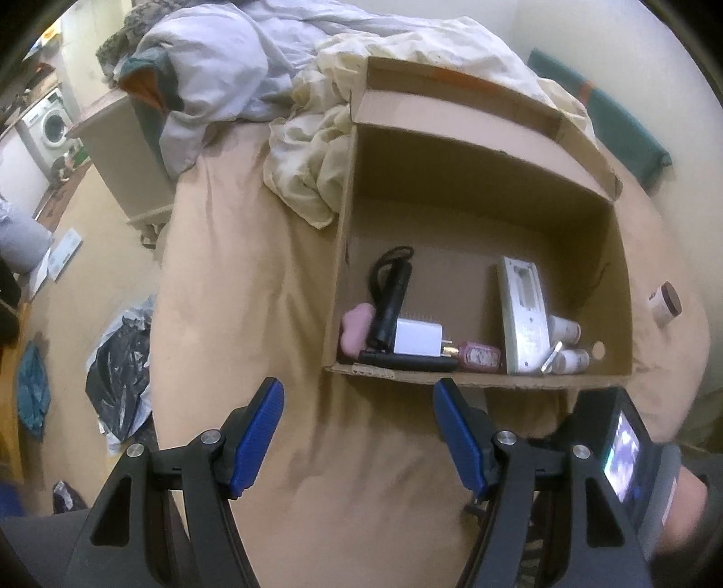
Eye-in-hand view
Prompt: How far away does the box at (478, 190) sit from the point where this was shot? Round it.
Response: 24cm

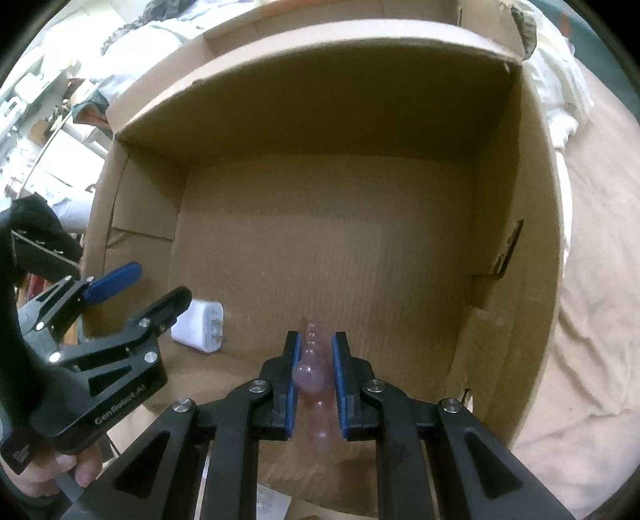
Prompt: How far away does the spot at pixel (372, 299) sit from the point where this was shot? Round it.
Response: 16cm

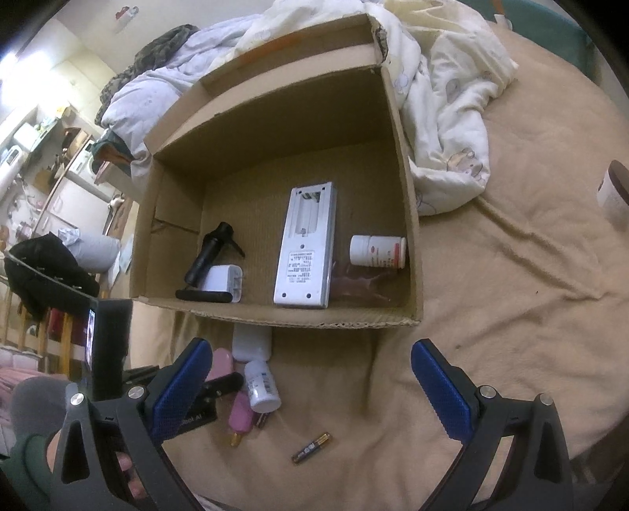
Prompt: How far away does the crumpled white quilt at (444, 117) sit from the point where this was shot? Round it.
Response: 22cm

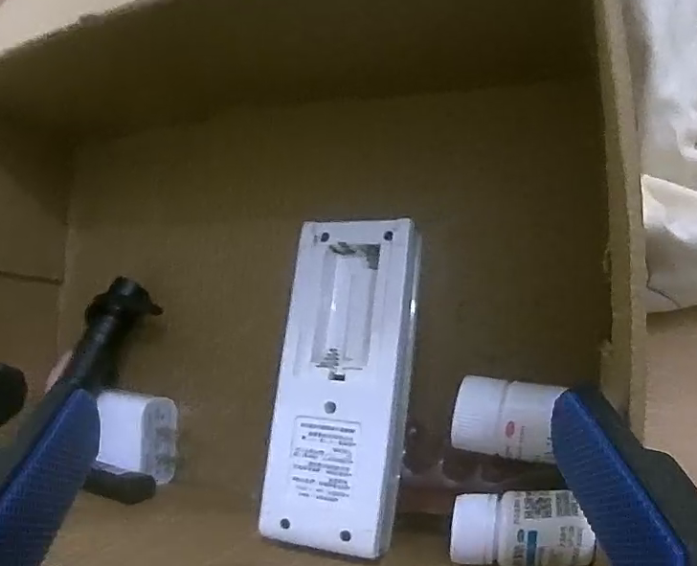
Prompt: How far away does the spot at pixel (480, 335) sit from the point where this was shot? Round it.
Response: 21cm

